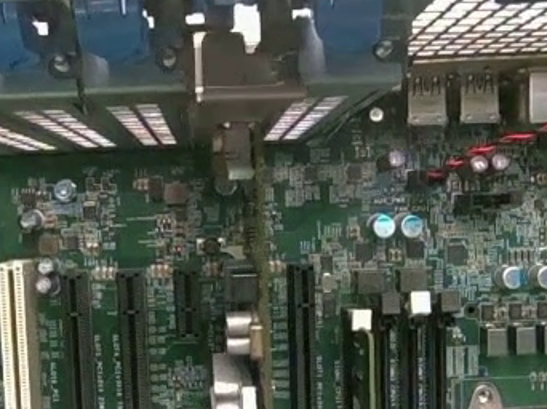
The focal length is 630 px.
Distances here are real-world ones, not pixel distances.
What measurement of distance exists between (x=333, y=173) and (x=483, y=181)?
0.054m

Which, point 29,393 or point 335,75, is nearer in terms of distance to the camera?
point 335,75

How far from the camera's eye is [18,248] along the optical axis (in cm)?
22.1

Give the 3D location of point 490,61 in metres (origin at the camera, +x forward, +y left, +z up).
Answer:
(0.204, -0.066, 0.044)

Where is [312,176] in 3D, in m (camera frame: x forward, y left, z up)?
(0.232, -0.014, 0.010)

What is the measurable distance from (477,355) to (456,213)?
5.3 centimetres

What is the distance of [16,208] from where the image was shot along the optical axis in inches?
8.73

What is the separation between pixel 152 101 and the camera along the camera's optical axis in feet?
0.432

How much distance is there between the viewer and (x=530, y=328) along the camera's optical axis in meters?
0.232

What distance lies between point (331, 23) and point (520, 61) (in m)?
0.116

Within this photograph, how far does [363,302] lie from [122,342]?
90 mm

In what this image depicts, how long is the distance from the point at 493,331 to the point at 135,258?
0.131 metres

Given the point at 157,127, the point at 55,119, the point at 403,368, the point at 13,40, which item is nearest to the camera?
the point at 13,40

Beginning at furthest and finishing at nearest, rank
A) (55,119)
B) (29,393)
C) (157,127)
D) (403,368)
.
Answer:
(403,368), (29,393), (157,127), (55,119)

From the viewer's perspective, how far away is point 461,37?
179mm

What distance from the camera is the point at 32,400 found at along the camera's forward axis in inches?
8.37

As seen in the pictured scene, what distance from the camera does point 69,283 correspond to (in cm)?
21.6

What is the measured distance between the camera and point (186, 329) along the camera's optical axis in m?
0.222

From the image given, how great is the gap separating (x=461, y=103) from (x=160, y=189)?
10.7cm

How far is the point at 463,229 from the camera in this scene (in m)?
0.237

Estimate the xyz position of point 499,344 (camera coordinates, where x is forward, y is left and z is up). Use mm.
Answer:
(231, -80, -50)

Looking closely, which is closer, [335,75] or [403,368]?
[335,75]

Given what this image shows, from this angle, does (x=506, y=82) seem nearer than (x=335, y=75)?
No
